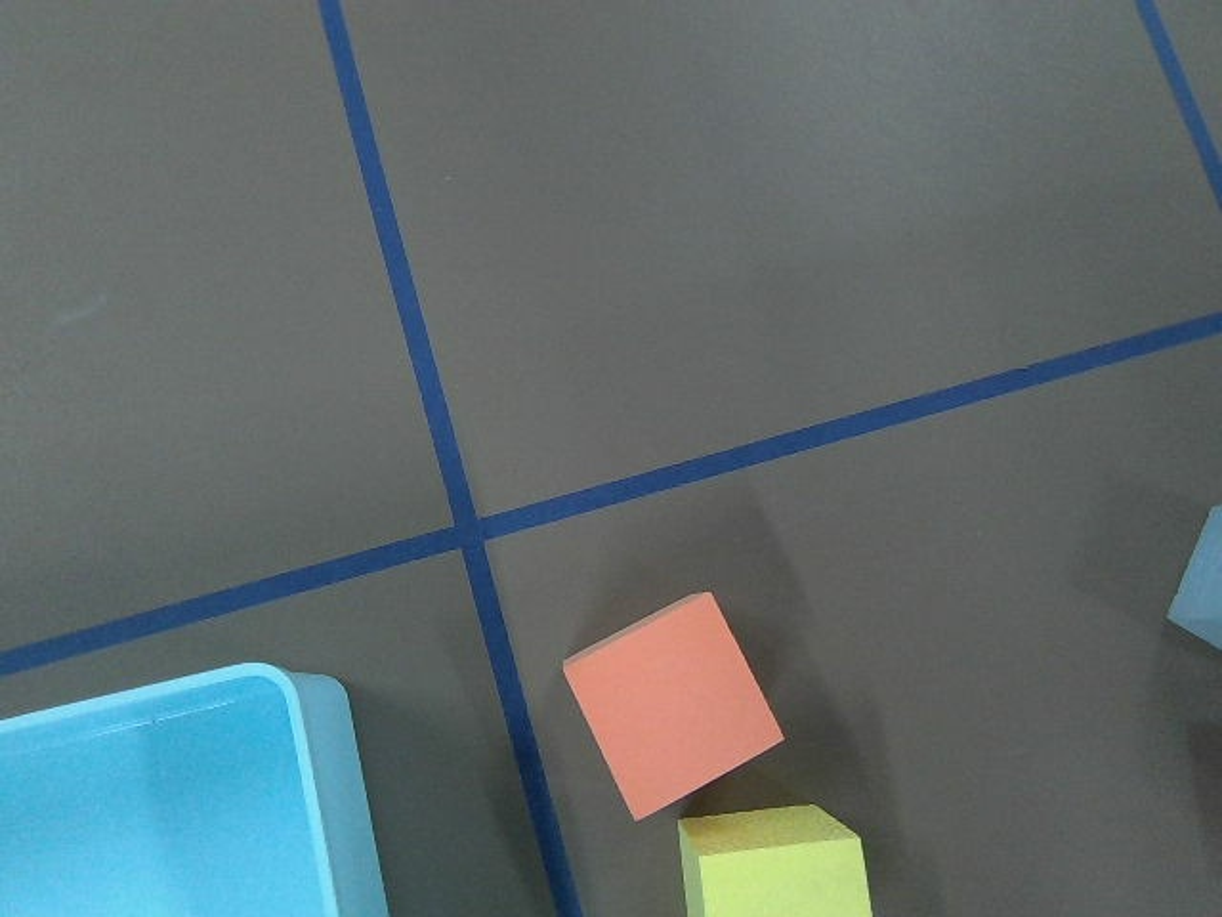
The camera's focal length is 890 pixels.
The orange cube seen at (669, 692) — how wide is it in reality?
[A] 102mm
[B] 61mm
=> [B]
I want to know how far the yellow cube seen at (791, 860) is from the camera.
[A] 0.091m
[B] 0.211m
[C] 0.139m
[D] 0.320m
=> [D]
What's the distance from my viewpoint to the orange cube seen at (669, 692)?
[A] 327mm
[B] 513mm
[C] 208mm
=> [A]
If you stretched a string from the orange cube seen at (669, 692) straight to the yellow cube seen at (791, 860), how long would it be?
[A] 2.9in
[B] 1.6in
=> [A]
